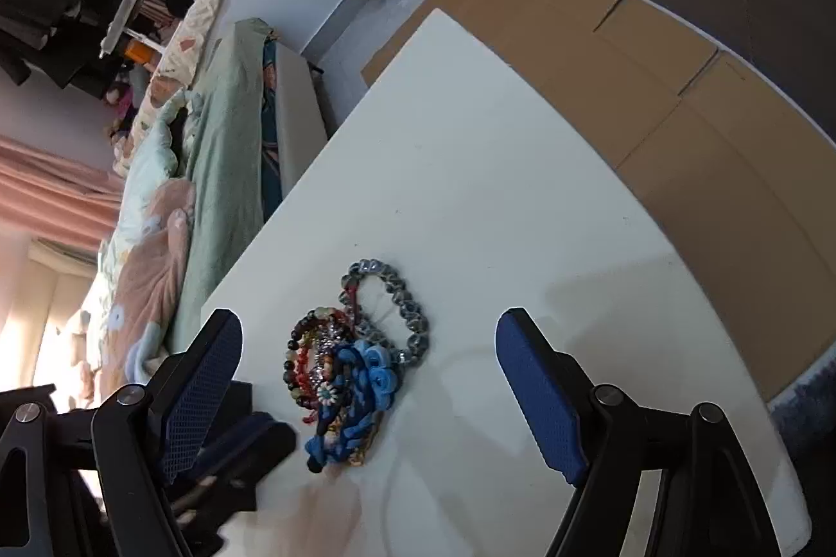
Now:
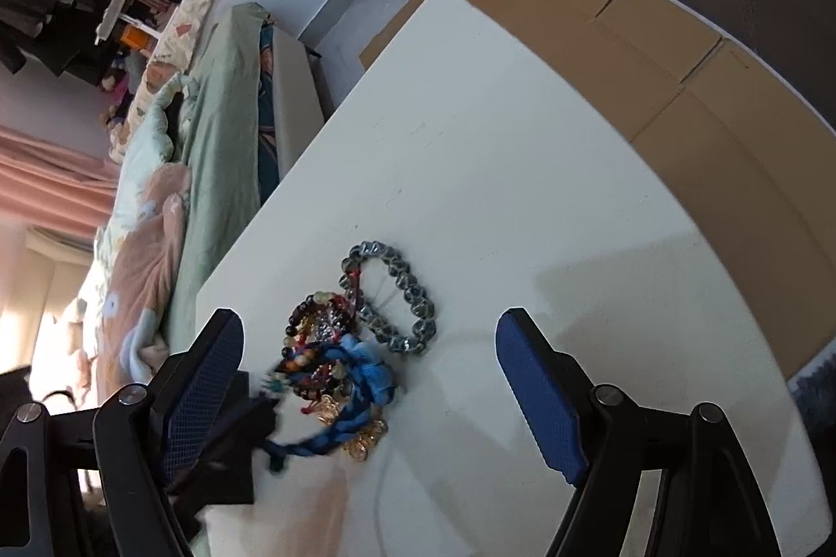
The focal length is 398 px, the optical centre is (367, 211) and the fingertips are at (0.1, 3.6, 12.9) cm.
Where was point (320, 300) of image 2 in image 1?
[321, 315]
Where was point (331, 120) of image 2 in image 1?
[333, 139]
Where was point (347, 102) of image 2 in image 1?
[348, 123]
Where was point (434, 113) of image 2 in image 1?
[430, 136]
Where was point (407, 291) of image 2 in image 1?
[402, 306]
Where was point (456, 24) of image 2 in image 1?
[452, 48]
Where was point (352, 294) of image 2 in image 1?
[351, 309]
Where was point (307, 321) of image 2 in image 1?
[309, 335]
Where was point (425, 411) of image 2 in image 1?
[424, 418]
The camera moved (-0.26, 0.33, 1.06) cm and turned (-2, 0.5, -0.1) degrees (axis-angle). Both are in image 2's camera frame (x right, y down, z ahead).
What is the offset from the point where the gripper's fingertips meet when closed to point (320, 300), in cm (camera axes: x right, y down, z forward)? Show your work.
In image 1: (321, 315)
Lens distortion: small
Without the rotation = (321, 315) rotated by (2, -0.5, 0.1) degrees = (318, 300)
Disparity in x = 318 - 320 = -2 px, too small to triangulate
Estimated depth: about 23.9 cm
Right of the camera: about -2.9 cm
Down from the camera: about 5.5 cm
Offset = (right, down, depth) - fingertips = (-2.9, 5.5, 23.9) - (0.1, 3.6, 12.9) = (-3.0, 1.9, 11.0) cm
Would closing now pinch that exact spot? no
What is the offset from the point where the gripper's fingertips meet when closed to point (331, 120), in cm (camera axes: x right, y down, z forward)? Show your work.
In image 1: (333, 139)
Lens distortion: small
Without the rotation = (333, 139) rotated by (2, -0.5, 0.1) degrees = (329, 124)
Disparity in y = 124 - 120 = 4 px, too small to triangulate
Estimated depth: about 32.2 cm
Right of the camera: about -3.0 cm
Down from the camera: about -7.5 cm
Offset = (right, down, depth) - fingertips = (-3.0, -7.5, 32.2) - (0.1, 3.6, 12.9) = (-3.1, -11.1, 19.3) cm
Would closing now pinch that exact spot? no
